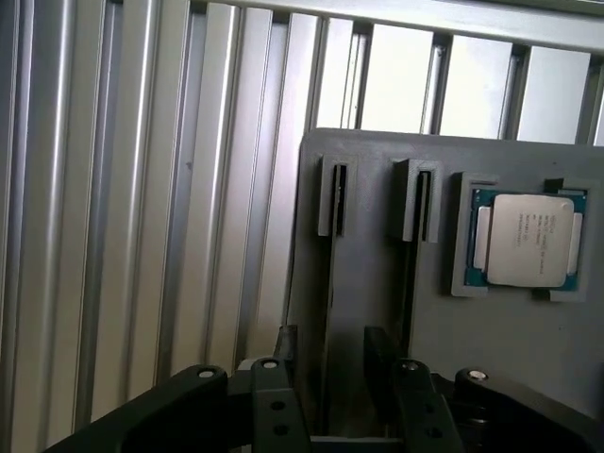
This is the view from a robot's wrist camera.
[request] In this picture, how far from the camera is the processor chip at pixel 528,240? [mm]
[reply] 166 millimetres
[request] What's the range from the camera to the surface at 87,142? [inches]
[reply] 7.1 inches
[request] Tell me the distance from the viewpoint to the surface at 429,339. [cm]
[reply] 18.2 centimetres
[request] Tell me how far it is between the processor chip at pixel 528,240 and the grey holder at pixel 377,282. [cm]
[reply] 7.0 centimetres
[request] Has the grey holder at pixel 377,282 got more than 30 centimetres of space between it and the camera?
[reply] no
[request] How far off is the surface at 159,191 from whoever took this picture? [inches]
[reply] 7.2 inches
